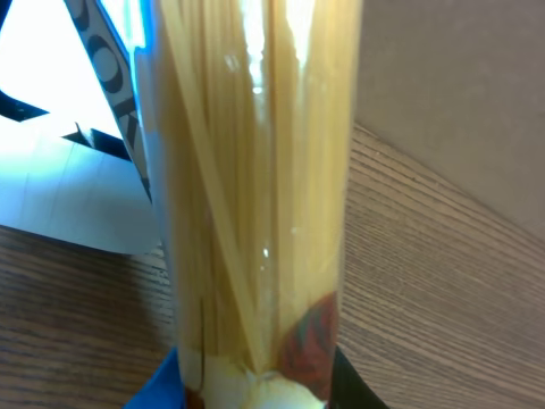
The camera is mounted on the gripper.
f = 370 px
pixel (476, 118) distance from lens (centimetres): 30.4
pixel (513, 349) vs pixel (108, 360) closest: pixel (108, 360)
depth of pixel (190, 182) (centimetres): 6.1
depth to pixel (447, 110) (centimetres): 30.1
